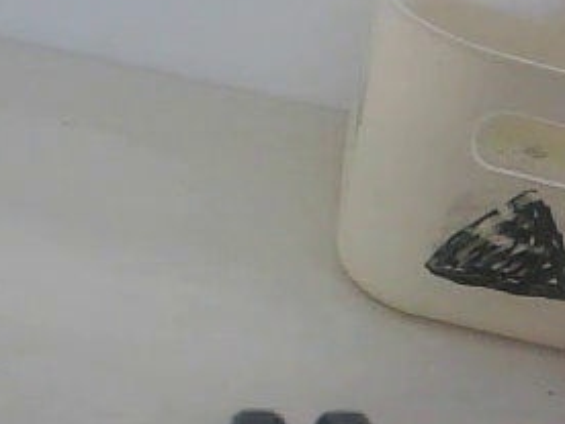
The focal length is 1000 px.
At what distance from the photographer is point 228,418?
0.405 metres

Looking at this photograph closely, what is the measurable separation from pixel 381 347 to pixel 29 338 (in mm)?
159

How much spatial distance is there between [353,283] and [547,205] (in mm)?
114

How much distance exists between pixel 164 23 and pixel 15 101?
118mm

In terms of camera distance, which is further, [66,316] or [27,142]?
[27,142]

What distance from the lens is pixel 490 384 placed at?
0.460 m

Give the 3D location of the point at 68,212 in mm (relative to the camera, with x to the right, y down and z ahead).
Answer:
(-108, 0, 515)

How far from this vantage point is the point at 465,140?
428 mm

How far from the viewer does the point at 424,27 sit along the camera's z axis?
1.363 ft

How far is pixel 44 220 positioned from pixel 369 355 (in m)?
0.175

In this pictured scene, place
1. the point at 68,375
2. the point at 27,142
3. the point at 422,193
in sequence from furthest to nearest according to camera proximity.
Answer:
the point at 27,142 → the point at 422,193 → the point at 68,375

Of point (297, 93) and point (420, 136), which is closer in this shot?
point (420, 136)

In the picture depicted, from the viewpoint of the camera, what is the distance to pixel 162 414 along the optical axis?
1.311 feet

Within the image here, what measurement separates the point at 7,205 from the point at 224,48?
0.224 meters

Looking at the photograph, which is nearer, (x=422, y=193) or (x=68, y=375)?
(x=68, y=375)

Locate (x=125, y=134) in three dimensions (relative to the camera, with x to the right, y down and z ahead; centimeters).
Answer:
(-9.3, -4.6, 60.2)

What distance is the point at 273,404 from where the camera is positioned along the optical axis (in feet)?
1.374

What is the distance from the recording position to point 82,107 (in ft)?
2.035

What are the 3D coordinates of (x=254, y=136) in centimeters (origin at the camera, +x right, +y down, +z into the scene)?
(-1.7, -4.8, 63.6)

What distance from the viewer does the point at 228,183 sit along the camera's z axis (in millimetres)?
576

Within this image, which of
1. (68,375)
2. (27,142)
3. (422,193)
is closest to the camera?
(68,375)

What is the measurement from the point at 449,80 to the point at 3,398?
0.218m

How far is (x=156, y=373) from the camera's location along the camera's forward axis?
1.380ft
